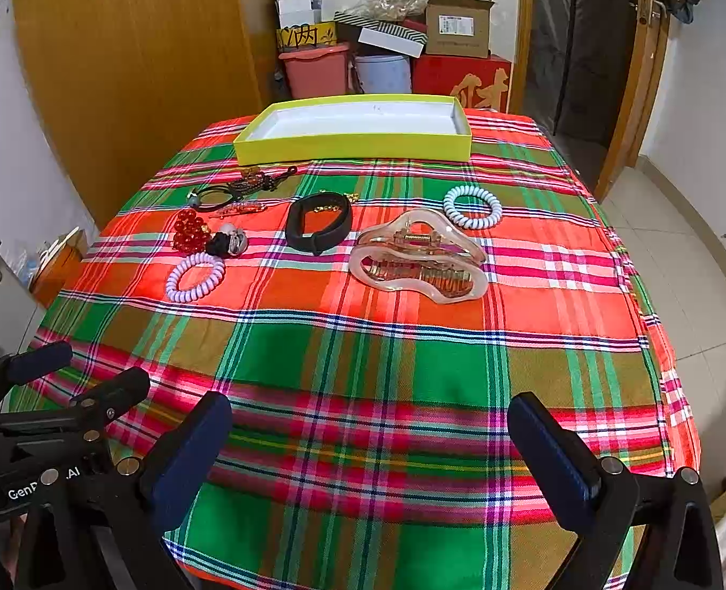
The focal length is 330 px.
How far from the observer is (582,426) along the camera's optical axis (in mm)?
152

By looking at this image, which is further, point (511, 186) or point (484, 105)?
point (484, 105)

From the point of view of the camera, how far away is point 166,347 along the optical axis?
0.209m

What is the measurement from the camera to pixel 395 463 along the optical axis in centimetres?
15.3

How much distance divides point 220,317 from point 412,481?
16.8 cm

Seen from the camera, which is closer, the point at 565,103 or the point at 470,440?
the point at 470,440

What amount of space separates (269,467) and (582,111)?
2.186 m

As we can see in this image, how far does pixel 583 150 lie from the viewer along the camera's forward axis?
56.62 inches

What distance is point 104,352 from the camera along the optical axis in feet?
0.681

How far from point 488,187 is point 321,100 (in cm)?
29.7

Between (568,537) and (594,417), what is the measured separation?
0.075 m

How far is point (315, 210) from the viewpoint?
0.294 meters

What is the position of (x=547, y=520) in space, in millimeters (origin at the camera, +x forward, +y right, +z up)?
(122, 97, -117)

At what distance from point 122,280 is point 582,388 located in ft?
1.294

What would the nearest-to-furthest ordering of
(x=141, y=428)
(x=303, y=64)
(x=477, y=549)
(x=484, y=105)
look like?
(x=477, y=549)
(x=141, y=428)
(x=303, y=64)
(x=484, y=105)

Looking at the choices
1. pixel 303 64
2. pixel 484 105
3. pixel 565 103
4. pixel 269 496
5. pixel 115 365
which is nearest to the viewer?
pixel 269 496

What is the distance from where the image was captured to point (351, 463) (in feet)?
0.506

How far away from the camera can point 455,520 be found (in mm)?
130

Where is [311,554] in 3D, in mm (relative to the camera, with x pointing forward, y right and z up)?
(123, -26, -127)

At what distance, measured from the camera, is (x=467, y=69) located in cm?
97.7

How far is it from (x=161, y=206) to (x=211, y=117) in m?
0.603

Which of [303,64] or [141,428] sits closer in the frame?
[141,428]

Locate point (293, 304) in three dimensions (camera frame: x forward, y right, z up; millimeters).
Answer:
(224, -48, -6)
